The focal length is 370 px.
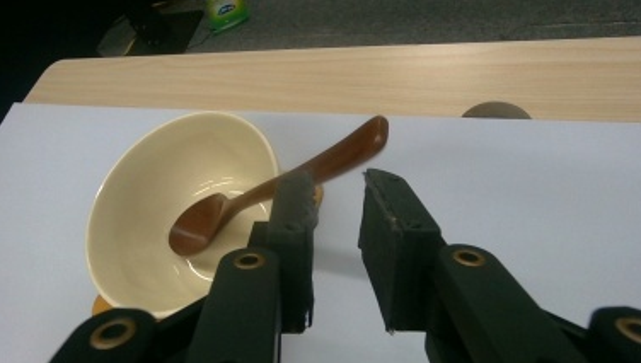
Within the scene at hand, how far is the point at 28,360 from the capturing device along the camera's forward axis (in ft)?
0.85

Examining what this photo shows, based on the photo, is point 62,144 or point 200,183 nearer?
point 200,183

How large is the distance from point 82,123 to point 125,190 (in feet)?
0.64

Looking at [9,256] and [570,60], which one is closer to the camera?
[570,60]

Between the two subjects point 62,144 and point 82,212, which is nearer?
point 82,212

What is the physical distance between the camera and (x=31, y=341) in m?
0.27

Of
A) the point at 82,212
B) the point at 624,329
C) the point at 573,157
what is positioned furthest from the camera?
the point at 82,212

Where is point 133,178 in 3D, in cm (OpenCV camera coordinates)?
(-12.0, -0.2, 23.2)

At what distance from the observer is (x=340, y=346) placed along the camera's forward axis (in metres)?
0.21

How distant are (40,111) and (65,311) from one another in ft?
0.82

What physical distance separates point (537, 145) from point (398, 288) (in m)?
0.20

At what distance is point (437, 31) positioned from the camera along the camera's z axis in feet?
3.82

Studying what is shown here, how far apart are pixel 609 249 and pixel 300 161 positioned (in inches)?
7.41

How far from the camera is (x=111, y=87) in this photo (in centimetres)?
41.9

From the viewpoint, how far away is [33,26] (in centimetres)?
116.8

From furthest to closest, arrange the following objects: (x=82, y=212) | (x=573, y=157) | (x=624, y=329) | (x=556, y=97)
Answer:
(x=82, y=212)
(x=556, y=97)
(x=573, y=157)
(x=624, y=329)

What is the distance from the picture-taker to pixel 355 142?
140mm

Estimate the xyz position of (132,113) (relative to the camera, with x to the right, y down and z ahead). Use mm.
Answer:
(-185, -67, 353)

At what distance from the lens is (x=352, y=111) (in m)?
0.31

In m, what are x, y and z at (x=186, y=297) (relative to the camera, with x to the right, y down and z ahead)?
(-0.082, 0.071, 0.225)

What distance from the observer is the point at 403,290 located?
0.08 m

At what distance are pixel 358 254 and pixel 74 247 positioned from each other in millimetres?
236

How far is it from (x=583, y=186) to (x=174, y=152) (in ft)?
0.81
